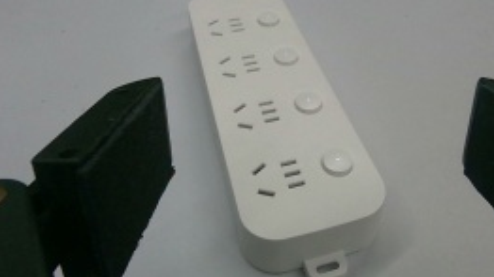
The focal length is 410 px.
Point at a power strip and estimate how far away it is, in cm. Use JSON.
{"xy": [306, 181], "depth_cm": 18.8}
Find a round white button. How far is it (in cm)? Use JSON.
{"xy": [336, 161], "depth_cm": 19.4}
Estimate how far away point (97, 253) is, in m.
0.07
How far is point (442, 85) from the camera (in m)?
0.29
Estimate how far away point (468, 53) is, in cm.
31.4
